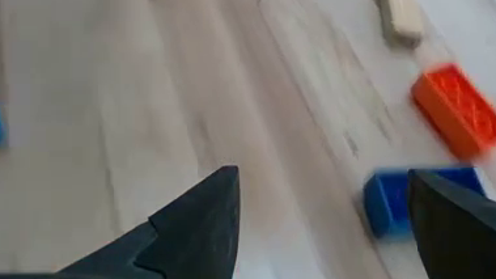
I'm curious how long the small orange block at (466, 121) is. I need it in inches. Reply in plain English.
Roughly 2.5 inches.
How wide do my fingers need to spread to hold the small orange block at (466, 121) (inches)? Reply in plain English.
Somewhere near 1.4 inches.
